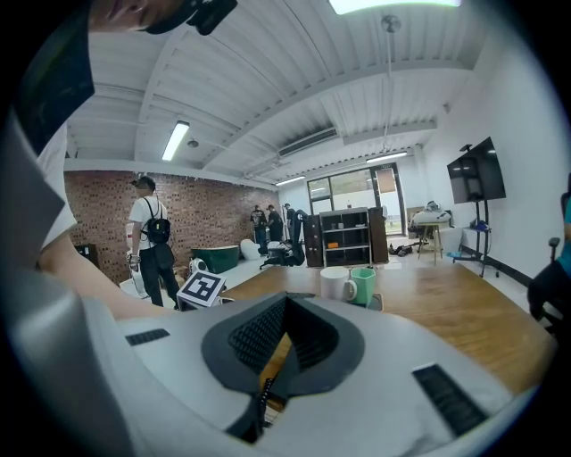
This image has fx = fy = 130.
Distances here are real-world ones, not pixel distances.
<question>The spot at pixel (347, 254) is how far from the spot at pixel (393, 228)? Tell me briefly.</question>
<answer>2.97 m or so.</answer>
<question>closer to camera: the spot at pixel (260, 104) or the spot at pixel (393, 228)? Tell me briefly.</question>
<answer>The nearer one is the spot at pixel (260, 104).</answer>
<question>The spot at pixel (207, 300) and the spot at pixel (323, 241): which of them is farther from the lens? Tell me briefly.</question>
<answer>The more distant is the spot at pixel (323, 241).</answer>
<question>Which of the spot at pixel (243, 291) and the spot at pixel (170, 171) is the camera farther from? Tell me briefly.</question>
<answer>The more distant is the spot at pixel (170, 171).</answer>
